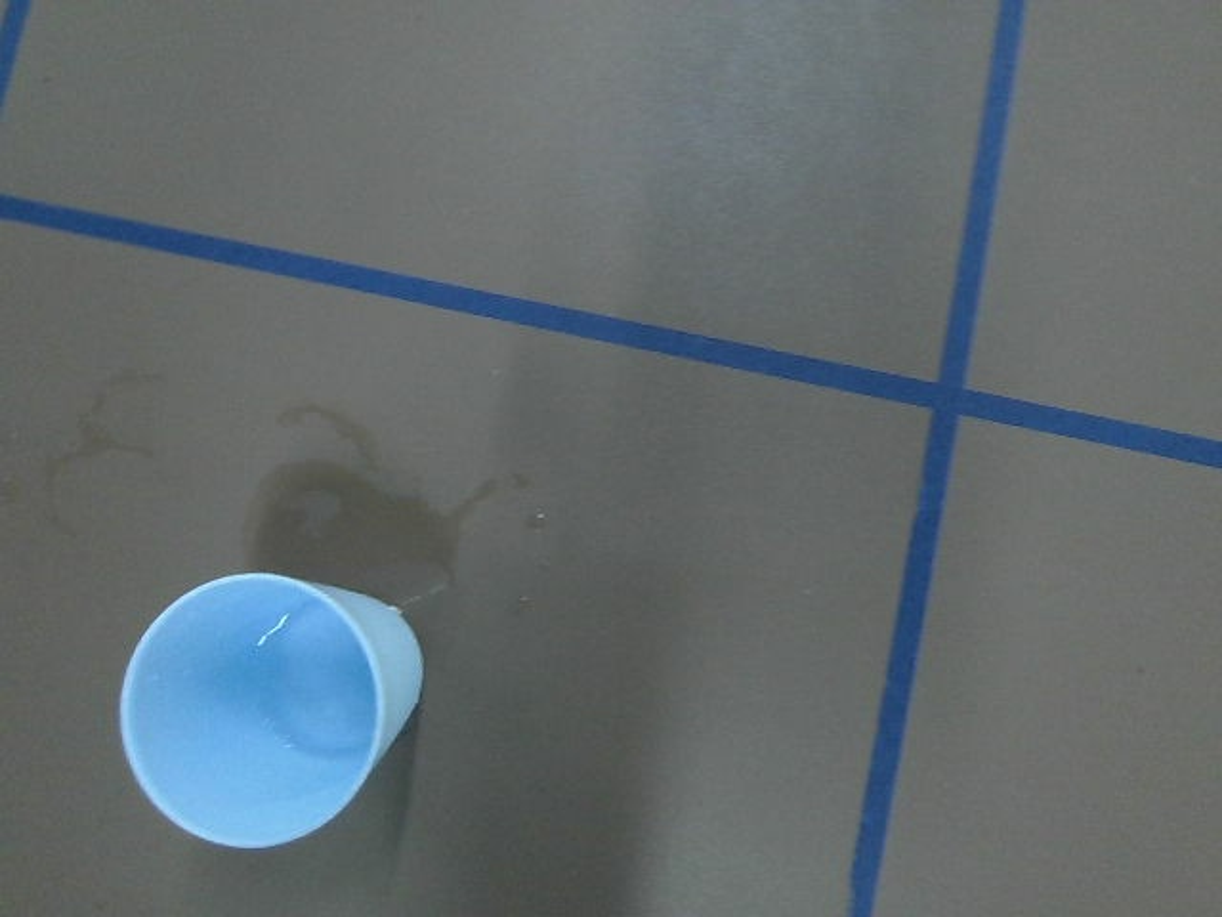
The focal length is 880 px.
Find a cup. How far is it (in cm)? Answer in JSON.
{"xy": [270, 686], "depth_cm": 32.0}
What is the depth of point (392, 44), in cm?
35.3
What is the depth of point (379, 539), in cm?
33.6
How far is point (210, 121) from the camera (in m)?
0.354
